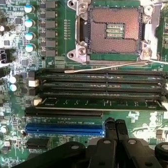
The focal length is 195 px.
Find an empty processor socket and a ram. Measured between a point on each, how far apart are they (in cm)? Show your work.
Empty processor socket: at (115, 30), depth ≈ 21.1 cm
Ram: at (101, 104), depth ≈ 20.9 cm
Difference across the image ≈ 8.0 cm
Depth difference = 21.1 − 20.9 = 0.2 cm
Distance = √(difference across the image² + depth difference²) = √(8.0² + 0.2²) = 8.0 cm
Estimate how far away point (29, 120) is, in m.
0.233
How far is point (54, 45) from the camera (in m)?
0.210
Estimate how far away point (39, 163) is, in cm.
8.4
